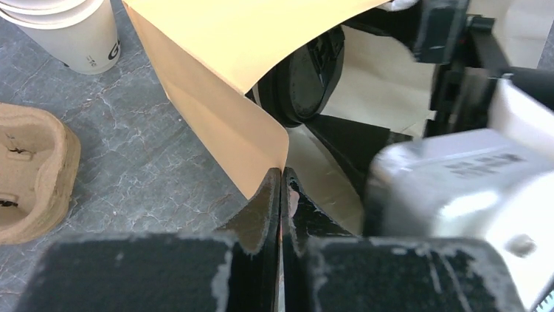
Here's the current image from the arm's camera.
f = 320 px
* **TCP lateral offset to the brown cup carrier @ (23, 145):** Left 22.4 centimeters.
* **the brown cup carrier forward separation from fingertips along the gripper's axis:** 8.8 centimeters.
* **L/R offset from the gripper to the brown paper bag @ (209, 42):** Left 3.0 centimeters.
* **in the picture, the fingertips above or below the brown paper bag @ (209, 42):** Below.
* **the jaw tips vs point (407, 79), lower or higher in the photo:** Lower.
